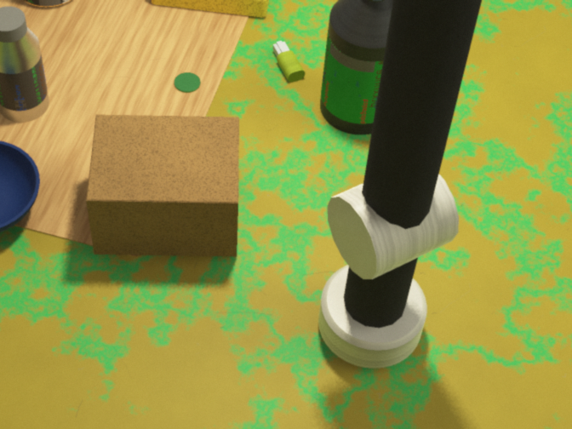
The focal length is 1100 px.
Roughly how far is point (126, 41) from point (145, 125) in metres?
0.188

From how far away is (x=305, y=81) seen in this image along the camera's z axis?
1023 mm

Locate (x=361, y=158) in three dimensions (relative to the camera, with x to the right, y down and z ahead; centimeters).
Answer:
(6.6, -4.9, 96.9)

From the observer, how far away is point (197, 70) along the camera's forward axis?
1.023 meters

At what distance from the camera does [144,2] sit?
3.527 ft

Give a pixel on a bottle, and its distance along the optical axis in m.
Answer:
[16, 66], 0.919 m

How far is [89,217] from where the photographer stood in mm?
851

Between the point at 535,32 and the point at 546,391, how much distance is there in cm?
39.3

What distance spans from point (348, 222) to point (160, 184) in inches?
7.00

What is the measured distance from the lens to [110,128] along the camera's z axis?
2.882 ft

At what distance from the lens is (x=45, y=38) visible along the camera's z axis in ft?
3.405

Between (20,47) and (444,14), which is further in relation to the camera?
(20,47)

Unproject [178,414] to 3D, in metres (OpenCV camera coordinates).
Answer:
(-0.079, 0.147, 0.811)

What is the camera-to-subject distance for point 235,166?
0.861 metres

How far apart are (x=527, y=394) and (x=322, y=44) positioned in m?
0.396

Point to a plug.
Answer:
[288,62]

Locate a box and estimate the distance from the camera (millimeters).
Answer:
(164,185), 846 millimeters

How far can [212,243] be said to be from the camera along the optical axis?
882 mm

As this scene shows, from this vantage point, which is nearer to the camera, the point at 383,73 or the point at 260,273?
the point at 383,73
